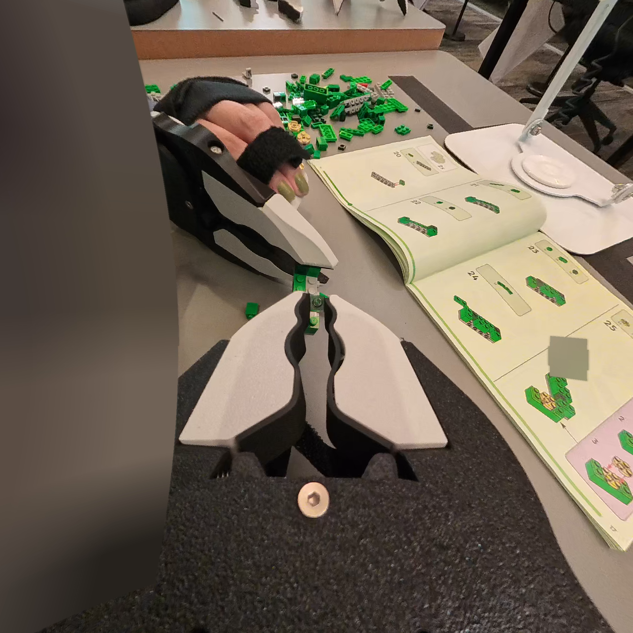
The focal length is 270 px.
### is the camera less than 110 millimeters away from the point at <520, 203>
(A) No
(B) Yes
(A) No

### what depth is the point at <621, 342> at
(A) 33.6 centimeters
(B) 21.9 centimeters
(B) 21.9 centimeters

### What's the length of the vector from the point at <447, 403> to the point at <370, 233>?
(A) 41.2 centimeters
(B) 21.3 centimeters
(B) 21.3 centimeters

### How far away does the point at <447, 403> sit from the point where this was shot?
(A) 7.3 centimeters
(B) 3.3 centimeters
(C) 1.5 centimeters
(A) 7.3 centimeters

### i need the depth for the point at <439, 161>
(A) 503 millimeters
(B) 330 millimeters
(B) 330 millimeters

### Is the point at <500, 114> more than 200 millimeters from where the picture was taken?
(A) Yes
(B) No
(A) Yes

